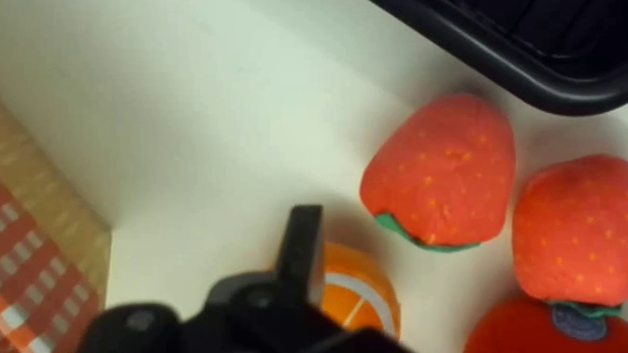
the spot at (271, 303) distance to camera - 12 centimeters
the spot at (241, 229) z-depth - 29 centimeters
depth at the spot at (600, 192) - 23 centimeters
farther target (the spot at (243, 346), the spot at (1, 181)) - the spot at (1, 181)
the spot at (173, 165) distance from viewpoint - 28 centimeters
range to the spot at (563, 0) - 25 centimeters
